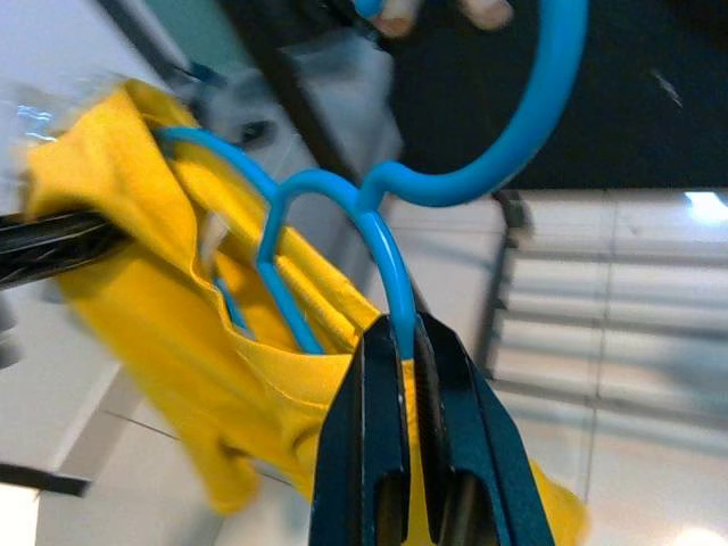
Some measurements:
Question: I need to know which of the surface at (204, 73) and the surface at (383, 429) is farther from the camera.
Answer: surface at (204, 73)

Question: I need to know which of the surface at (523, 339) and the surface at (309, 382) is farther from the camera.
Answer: surface at (523, 339)

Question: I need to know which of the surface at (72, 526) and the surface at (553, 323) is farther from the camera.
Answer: surface at (72, 526)

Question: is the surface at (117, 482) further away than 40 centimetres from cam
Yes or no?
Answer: yes

